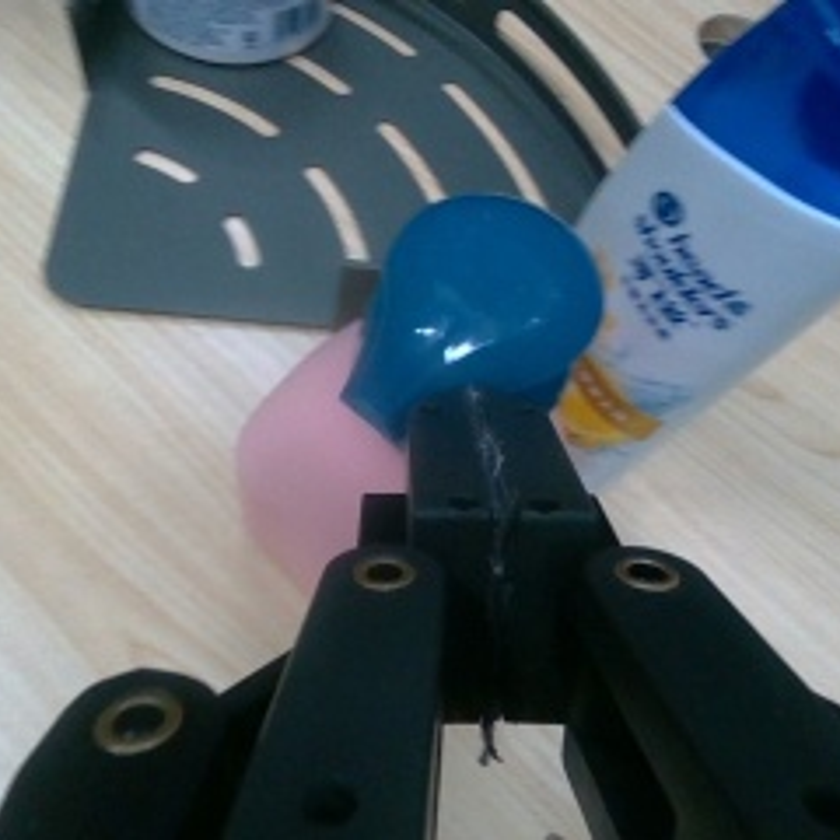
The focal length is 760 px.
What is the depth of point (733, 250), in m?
0.149
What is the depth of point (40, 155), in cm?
28.7
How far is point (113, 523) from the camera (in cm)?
23.4
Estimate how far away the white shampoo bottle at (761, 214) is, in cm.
15.1
